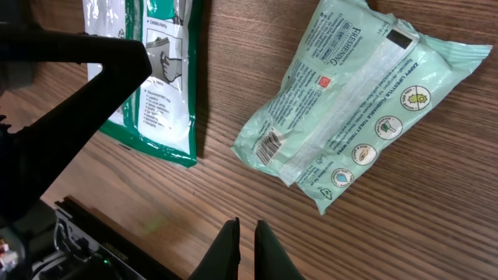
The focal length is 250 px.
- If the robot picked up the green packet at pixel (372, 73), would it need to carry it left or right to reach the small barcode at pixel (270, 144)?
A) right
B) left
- B)
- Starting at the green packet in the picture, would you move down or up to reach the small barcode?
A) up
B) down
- B)
